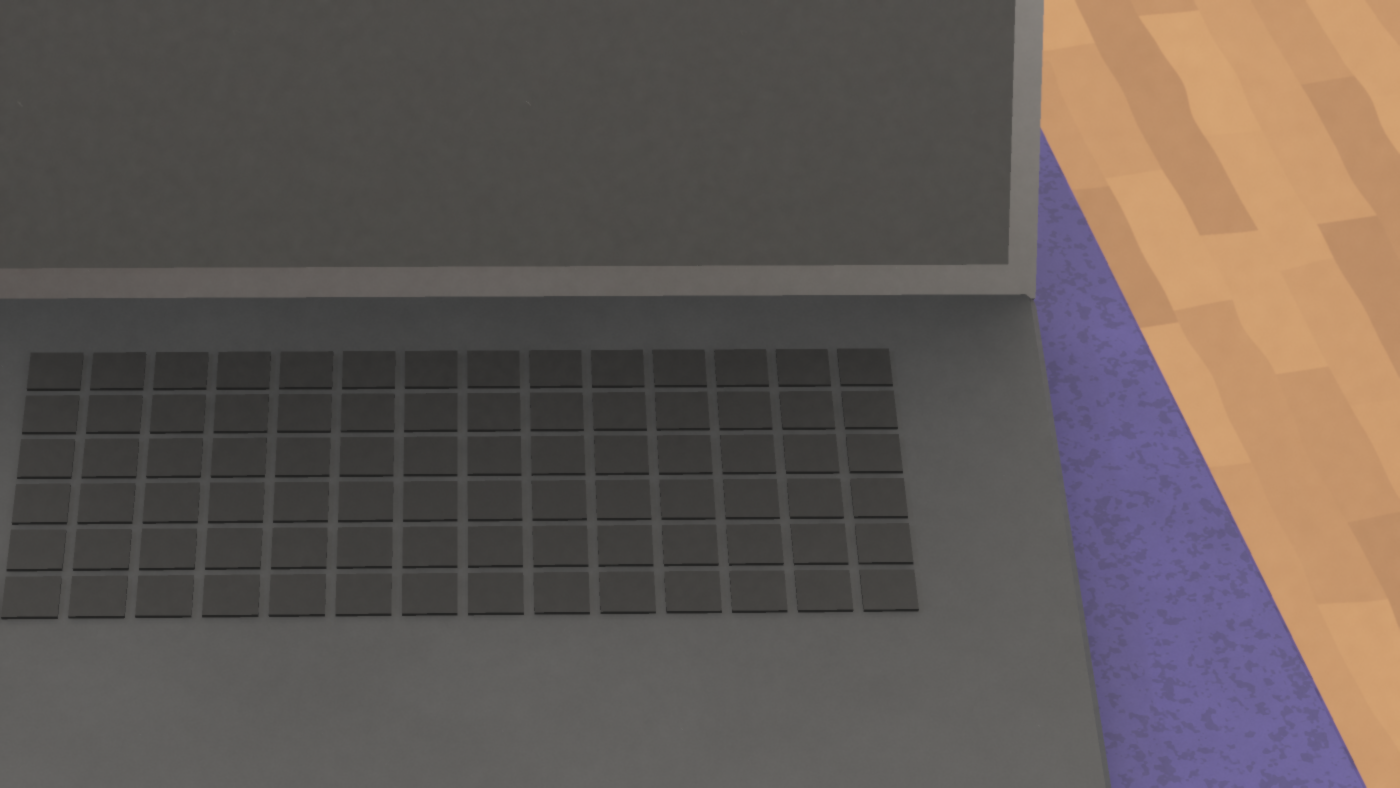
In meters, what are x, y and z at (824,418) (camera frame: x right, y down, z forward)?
(0.038, 0.007, 1.223)

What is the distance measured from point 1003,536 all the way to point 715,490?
0.086 meters

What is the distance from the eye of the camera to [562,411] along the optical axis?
4.006 ft

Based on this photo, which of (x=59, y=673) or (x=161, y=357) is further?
(x=161, y=357)

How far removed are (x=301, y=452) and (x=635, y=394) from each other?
10.3 cm

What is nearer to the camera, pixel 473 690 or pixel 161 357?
pixel 473 690

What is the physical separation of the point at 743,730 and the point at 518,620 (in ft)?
0.249

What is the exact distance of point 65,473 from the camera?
1.194 meters

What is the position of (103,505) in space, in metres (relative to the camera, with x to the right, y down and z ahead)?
(-0.175, 0.033, 1.185)

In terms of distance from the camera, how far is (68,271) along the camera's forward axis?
4.100 ft

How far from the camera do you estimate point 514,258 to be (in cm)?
125.6

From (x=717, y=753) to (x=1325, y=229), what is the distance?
1.617m

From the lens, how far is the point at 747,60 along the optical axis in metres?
1.245

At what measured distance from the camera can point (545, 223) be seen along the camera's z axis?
1.254 metres

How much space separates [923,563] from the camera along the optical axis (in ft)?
3.874

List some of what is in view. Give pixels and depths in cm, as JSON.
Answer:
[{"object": "laptop", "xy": [530, 398], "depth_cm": 122.5}]

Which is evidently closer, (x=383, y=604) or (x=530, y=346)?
(x=383, y=604)

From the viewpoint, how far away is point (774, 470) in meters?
1.205
